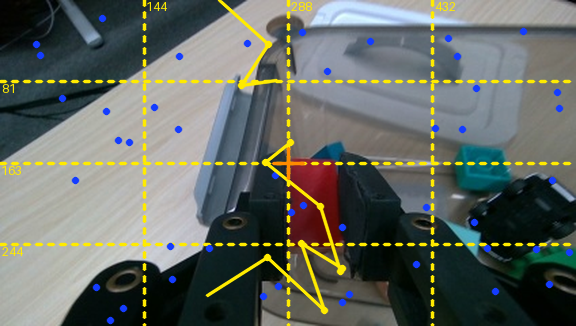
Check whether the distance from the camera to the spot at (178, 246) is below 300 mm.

Yes

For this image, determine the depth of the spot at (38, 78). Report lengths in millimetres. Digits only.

1324

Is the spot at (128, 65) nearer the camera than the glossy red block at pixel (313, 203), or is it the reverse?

glossy red block at pixel (313, 203)

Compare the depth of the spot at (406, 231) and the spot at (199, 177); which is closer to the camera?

spot at (406, 231)

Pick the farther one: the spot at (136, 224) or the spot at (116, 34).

spot at (116, 34)

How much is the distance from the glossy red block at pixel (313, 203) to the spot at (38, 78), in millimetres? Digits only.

1711

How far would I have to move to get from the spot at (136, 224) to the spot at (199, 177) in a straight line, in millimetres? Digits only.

164

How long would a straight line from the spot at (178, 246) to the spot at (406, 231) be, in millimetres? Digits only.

232

